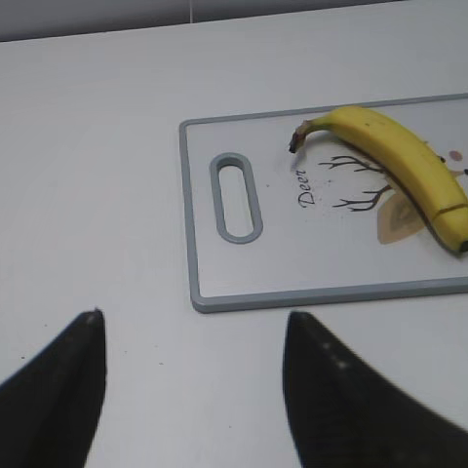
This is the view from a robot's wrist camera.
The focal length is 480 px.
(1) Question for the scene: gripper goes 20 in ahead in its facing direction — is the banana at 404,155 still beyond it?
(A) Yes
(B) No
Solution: B
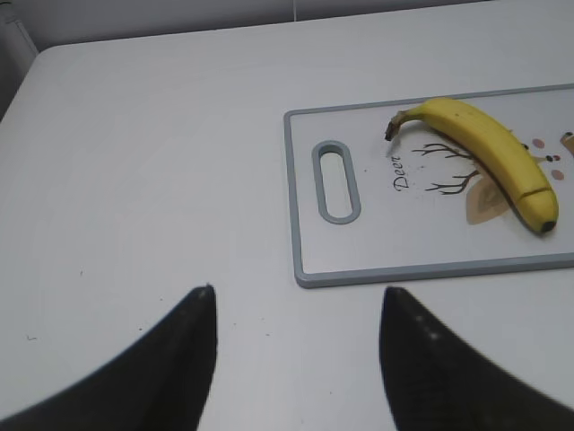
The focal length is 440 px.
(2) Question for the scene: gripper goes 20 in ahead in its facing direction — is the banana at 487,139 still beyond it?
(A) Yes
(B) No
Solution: B
